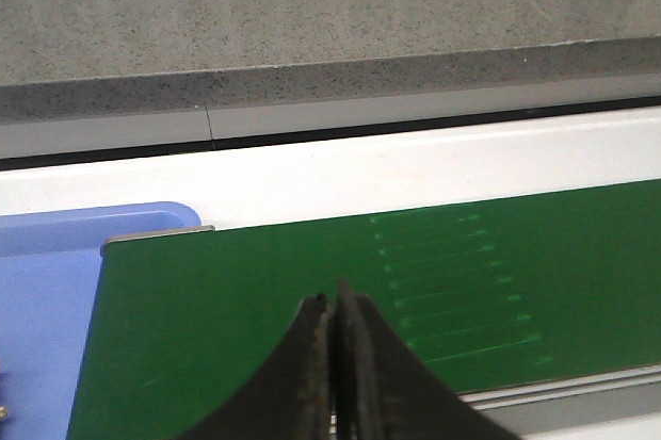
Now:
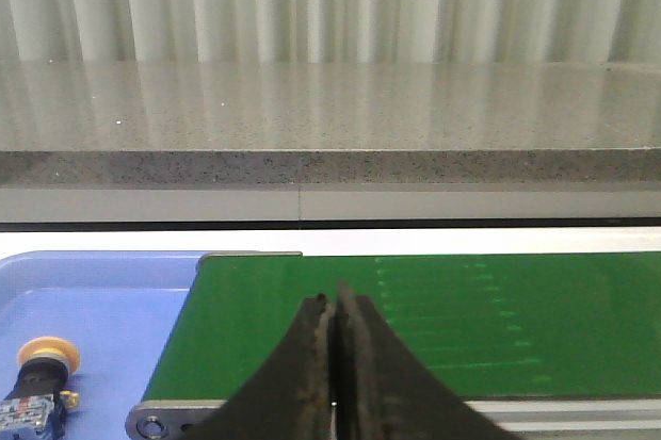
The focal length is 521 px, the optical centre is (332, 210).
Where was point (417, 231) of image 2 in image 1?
[337, 147]
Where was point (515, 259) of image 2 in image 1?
[429, 215]
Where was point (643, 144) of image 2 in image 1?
[567, 36]
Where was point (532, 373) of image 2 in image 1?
[438, 367]
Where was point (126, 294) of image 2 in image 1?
[32, 264]
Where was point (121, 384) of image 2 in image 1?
[46, 379]
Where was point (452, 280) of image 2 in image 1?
[368, 251]
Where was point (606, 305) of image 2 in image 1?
[510, 270]
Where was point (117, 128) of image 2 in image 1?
out of view
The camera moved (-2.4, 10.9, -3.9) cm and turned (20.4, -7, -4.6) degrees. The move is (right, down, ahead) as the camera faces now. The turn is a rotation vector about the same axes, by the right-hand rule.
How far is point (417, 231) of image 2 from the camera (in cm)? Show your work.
Match in image 1: (337, 147)
Lens distortion: small
With the camera's turn undone = (337, 147) rotated by (-20.4, 7, 4.6) degrees = (400, 339)
Parallax in y = 339 - 231 = 108 px
Pixels from centre = 339 - 210 = 129 px
Depth = (focal length × move down - pixels from centre × move ahead) / parallax = (521 × 10.9 - 129 × (-3.9)) / 108 = (5678.9 - (-503.1)) / 108 = 6182 / 108 = 57.2 cm
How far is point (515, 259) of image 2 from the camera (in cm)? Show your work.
Match in image 1: (429, 215)
Lens distortion: small
With the camera's turn undone = (429, 215) rotated by (-20.4, 7, 4.6) degrees = (499, 425)
Parallax in y = 425 - 259 = 166 px
Pixels from centre = 425 - 210 = 215 px
Depth = (focal length × move down - pixels from centre × move ahead) / parallax = (521 × 10.9 - 215 × (-3.9)) / 166 = (5678.9 - (-838.5)) / 166 = 6517.4 / 166 = 39.3 cm
